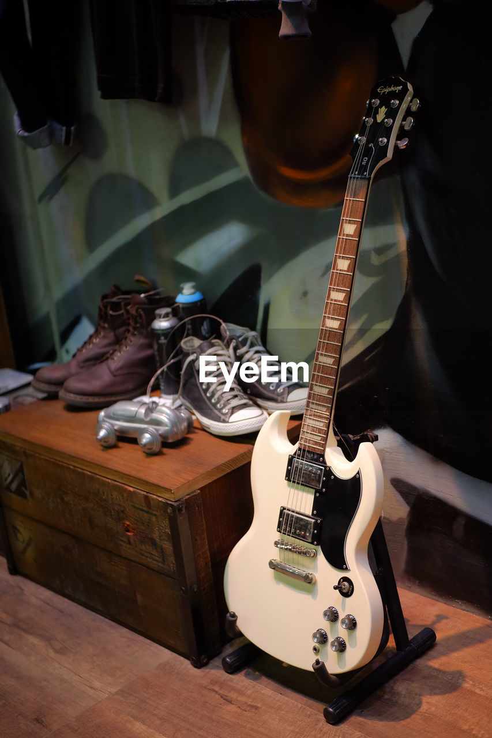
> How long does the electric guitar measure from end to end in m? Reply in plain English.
Roughly 0.95 meters at its longest.
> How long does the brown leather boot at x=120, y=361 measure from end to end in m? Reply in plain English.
Roughly 0.27 meters at its longest.
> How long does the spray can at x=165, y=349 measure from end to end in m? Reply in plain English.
Roughly 0.17 meters at its longest.
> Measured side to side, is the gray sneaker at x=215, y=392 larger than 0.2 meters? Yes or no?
No
